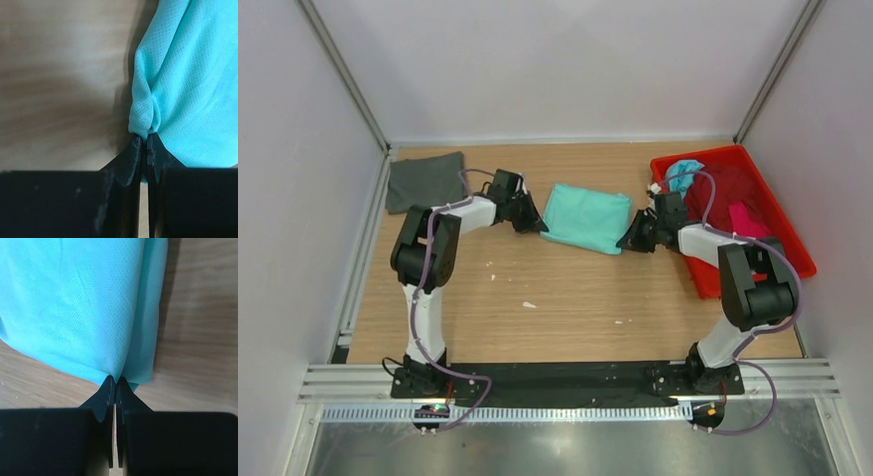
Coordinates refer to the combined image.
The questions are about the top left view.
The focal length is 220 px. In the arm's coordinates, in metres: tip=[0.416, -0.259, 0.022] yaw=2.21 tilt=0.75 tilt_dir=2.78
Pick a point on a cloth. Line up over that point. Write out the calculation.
Cloth: pixel (232, 69)
Spot straight below the gripper: (140, 129)
Offset right in the image ≈ 0.076 m
Offset up in the image ≈ 0.034 m
Image right, in the arm's axes = (cos(yaw), sin(yaw)) = (cos(2.21), sin(2.21)) = (-0.597, 0.803)
Image up, in the arm's axes = (-sin(yaw), cos(yaw)) = (-0.803, -0.597)
Move = offset right × image right + offset up × image up = 0.076 × (-0.597, 0.803) + 0.034 × (-0.803, -0.597) = (-0.073, 0.041) m
Goal = tip + move = (0.416, -0.259) + (-0.073, 0.041) = (0.343, -0.218) m
Distance to move = √((-0.073)² + 0.041²) = 0.084 m
Already lined up (within 0.02 m)? 0.084 ≥ 0.02, so no
